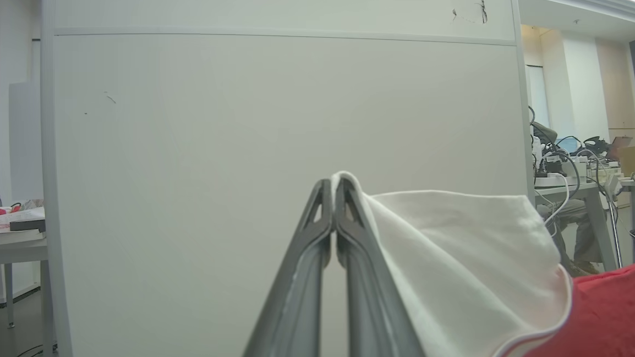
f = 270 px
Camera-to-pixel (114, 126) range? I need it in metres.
0.55 m.
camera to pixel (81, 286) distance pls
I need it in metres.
0.56 m.
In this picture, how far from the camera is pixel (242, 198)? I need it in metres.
0.60 m.
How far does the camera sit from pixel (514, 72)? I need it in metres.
0.69 m.
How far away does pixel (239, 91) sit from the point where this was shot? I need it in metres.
0.58 m.
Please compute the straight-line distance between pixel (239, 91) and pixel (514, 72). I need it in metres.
0.72 m.
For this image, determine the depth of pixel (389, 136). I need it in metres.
0.65 m.
